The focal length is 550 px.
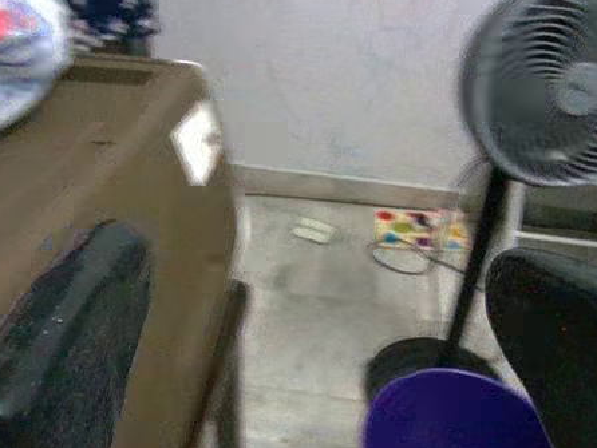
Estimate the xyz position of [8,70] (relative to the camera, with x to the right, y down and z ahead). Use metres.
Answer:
(-0.207, -0.110, 0.384)

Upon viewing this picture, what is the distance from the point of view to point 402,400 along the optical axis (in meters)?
0.779

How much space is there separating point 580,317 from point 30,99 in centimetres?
43.5

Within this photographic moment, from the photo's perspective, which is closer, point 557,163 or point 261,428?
point 557,163

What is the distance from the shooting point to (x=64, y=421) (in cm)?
6.3

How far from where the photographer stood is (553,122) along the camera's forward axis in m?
0.683

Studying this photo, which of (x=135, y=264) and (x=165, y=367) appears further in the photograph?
(x=165, y=367)

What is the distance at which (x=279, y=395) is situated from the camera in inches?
42.67

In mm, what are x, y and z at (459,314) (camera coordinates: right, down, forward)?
(290, 165, 979)

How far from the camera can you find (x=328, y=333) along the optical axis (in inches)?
48.58

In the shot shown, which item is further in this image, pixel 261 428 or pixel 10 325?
pixel 261 428

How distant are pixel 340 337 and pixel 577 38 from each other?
0.788 meters

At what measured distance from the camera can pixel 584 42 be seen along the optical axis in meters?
0.644

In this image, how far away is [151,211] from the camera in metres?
0.388

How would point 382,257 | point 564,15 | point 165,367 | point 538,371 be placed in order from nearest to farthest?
point 538,371, point 165,367, point 564,15, point 382,257

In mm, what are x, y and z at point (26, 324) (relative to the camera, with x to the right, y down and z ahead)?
(-32, 12, 64)

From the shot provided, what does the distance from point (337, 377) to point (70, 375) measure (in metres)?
1.115

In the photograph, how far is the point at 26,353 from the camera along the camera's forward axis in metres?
0.060

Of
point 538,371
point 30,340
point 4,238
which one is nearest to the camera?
point 30,340

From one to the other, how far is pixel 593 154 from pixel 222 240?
487mm

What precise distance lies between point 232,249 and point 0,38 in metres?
0.280

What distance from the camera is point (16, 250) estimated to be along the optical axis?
0.886 feet

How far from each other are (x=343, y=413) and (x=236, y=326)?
0.509 metres
